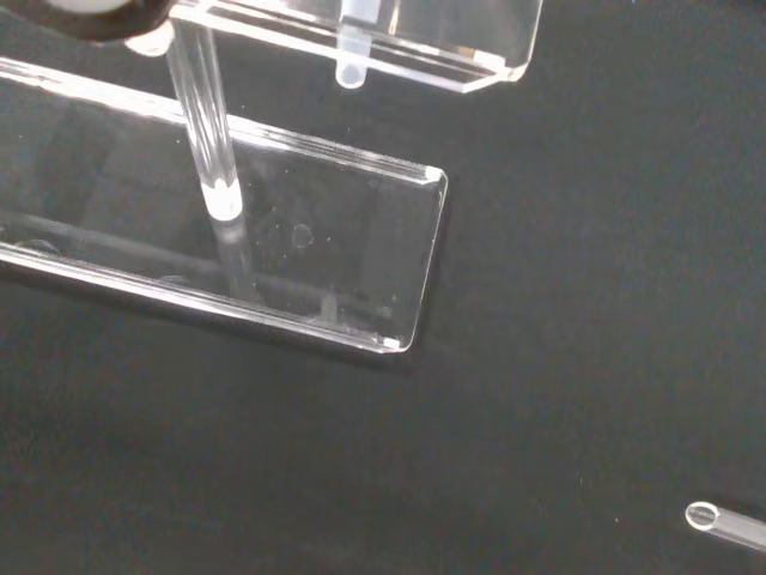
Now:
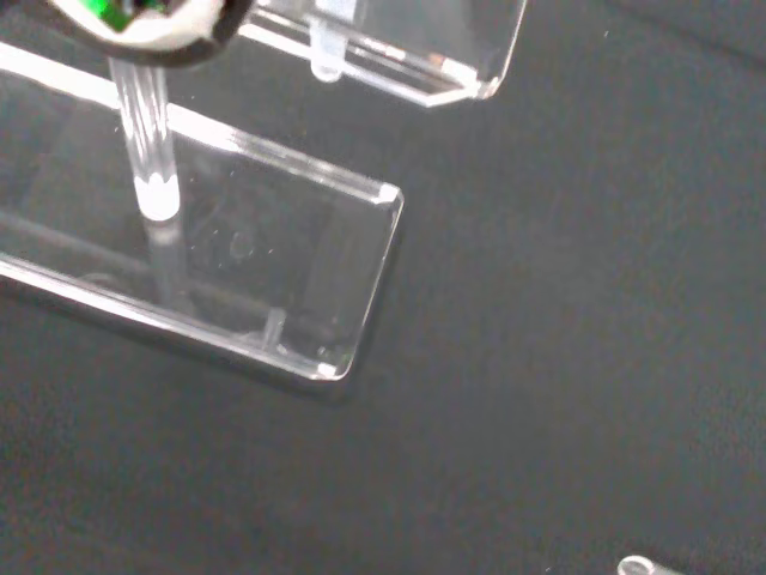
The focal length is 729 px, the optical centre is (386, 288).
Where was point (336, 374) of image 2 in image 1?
[401, 346]
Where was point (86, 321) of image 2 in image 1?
[170, 318]
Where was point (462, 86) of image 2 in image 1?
[493, 73]
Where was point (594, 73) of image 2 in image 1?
[624, 40]
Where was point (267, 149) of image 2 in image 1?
[316, 144]
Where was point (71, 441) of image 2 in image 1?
[167, 425]
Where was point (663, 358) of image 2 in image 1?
[713, 311]
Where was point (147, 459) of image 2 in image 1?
[235, 437]
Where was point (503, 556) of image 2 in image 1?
[569, 507]
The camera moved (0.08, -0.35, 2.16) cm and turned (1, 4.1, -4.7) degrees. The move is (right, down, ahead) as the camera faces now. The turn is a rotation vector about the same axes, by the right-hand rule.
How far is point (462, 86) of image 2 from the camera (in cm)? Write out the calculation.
In image 1: (493, 73)
Lens distortion: small
With the camera's turn undone = (493, 73) rotated by (-1, -4.1, 4.7) degrees = (456, 96)
Parallax in y = 96 - 86 = 10 px
Pixels from centre = 96 - 288 = -192 px
Depth = (focal length * move down - pixels from centre * move ahead) / parallax = (729 * (-0.35) - (-192) * 2.16) / 10 = (-255.15 - (-414.72)) / 10 = 159.57 / 10 = 16.0 cm
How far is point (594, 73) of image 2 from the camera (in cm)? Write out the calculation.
In image 1: (624, 40)
Lens distortion: small
With the camera's turn undone = (624, 40) rotated by (-1, -4.1, 4.7) degrees = (585, 77)
Parallax in x = 585 - 594 = -9 px, too small to triangulate
Depth ~ 40.9 cm
